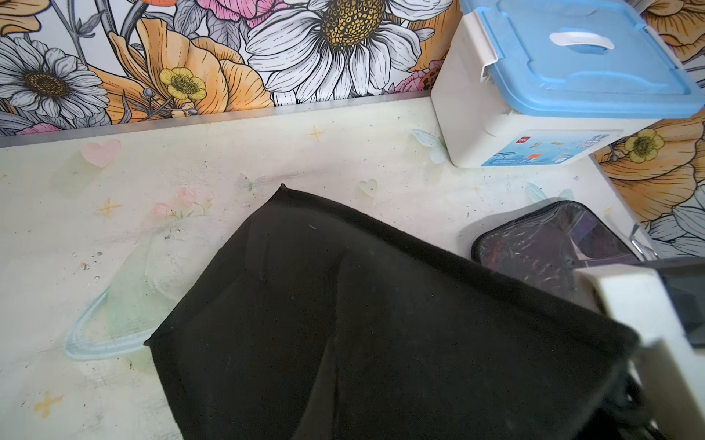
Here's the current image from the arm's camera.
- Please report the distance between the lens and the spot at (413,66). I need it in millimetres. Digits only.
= 515
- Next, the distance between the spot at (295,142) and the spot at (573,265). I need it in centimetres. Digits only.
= 51.7
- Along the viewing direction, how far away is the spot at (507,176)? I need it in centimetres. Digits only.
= 49.7
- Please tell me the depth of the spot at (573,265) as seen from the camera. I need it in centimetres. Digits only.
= 41.4
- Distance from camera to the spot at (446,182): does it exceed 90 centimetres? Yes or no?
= no
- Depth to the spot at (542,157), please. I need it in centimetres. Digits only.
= 46.6
